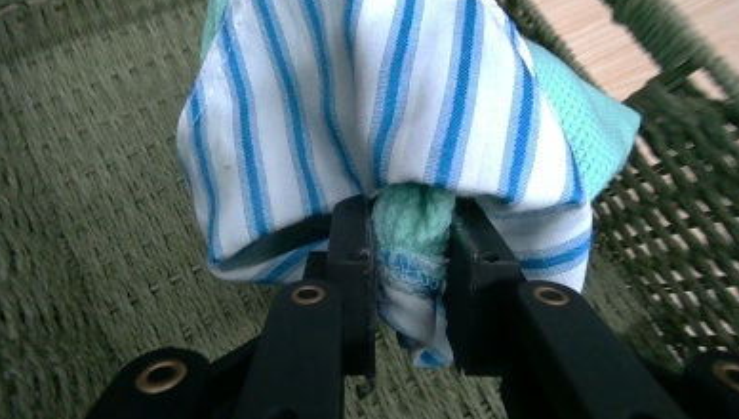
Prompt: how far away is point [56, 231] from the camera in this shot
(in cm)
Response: Close to 20.9cm.

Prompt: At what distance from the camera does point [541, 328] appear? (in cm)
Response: Depth: 6.2cm.

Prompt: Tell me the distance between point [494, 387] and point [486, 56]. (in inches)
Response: 7.2in

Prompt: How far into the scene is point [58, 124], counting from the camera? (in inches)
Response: About 9.0in.

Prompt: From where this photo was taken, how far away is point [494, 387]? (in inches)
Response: It's roughly 8.4in from the lens.

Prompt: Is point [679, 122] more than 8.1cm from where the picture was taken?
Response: yep

